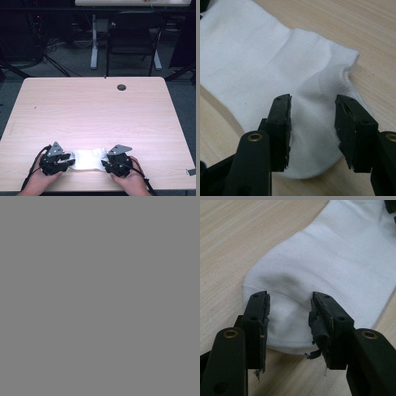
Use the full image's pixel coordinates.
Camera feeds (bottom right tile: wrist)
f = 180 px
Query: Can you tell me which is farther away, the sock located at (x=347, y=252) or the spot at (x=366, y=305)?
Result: sock located at (x=347, y=252)
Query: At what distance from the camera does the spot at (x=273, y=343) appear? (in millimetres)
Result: 92
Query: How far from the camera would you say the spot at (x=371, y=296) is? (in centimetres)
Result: 12.1
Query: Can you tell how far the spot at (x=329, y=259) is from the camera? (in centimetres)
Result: 12.9
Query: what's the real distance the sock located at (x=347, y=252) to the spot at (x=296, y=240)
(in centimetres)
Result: 4.0
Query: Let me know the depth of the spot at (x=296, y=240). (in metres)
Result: 0.131
